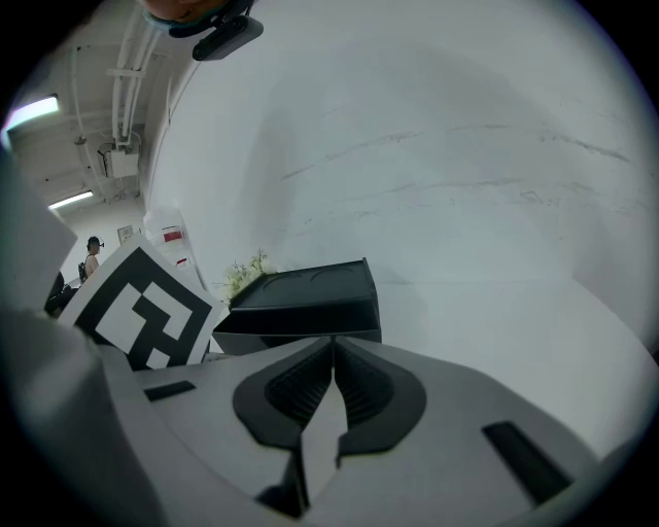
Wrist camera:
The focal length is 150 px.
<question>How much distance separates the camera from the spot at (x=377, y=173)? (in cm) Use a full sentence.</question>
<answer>Looking through the camera, the spot at (x=377, y=173) is about 26.5 centimetres away.</answer>
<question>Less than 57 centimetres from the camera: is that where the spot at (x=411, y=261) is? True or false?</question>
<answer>True</answer>
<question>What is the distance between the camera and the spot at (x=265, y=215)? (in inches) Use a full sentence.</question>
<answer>The spot at (x=265, y=215) has a depth from the camera of 17.0 inches.</answer>
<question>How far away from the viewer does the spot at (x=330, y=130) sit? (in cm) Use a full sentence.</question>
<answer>From where the picture was taken, the spot at (x=330, y=130) is about 26.9 centimetres away.</answer>
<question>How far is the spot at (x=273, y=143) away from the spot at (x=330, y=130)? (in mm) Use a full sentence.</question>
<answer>As the crow flies, the spot at (x=273, y=143) to the spot at (x=330, y=130) is 168 millimetres.</answer>
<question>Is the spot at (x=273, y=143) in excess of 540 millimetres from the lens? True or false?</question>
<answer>False</answer>
